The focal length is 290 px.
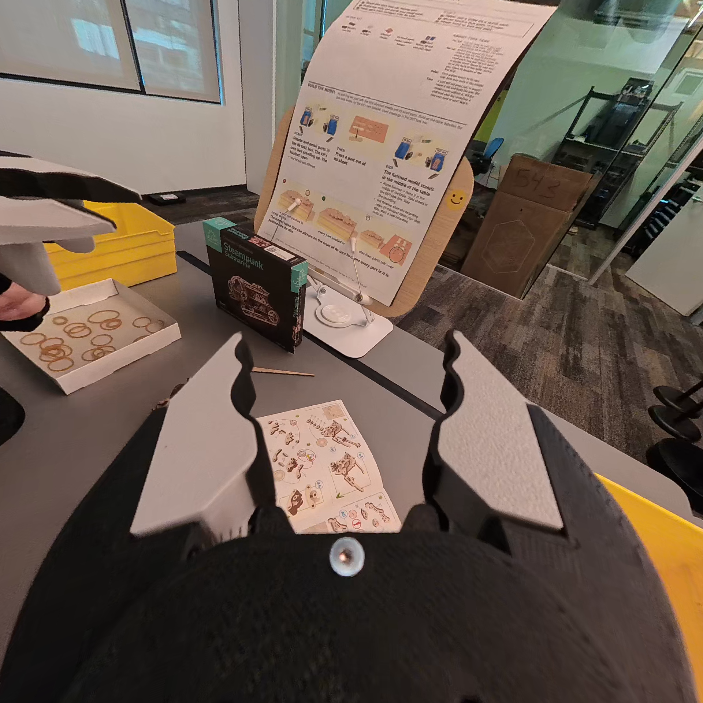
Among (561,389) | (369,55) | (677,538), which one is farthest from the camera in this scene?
(561,389)

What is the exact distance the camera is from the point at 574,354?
206.6 centimetres

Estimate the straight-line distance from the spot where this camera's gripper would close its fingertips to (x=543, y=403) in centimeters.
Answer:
184.5

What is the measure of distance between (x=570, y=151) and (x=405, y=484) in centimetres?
613.4

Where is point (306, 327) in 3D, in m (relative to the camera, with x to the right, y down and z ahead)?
(-0.090, -0.047, 0.588)

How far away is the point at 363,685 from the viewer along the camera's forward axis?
0.04 m

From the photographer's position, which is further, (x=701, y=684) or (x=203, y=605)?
(x=701, y=684)

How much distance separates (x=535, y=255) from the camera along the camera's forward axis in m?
2.31

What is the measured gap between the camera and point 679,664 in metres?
0.04

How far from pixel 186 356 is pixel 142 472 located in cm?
46.9

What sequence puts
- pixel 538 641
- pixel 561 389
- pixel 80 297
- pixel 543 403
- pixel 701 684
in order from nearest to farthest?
pixel 538 641 < pixel 701 684 < pixel 80 297 < pixel 543 403 < pixel 561 389

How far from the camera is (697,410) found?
160.4cm

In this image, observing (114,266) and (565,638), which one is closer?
(565,638)

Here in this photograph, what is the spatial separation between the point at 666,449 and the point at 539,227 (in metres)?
1.61

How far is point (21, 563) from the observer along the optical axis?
0.27 meters

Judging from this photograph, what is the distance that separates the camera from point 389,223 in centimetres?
42.7

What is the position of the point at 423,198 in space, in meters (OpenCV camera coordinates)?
(0.097, -0.206, 0.397)

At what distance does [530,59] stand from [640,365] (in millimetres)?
5121

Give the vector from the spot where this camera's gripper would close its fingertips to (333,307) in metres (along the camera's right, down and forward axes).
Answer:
(-0.038, -0.082, 0.490)

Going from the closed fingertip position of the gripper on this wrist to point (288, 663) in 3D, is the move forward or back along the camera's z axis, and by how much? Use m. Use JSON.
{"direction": "back", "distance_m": 0.114}

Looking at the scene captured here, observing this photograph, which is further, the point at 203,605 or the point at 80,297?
the point at 80,297

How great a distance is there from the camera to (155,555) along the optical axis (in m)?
0.05

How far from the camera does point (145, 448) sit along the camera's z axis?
74 millimetres

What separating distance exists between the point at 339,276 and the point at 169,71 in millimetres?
3268

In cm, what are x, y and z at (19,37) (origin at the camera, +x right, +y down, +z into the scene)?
(-199.6, -188.6, 177.1)

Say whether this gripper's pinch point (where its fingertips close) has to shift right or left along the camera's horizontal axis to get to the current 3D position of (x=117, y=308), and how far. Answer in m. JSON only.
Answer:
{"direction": "left", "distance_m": 0.419}

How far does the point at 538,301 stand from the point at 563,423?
2493 millimetres
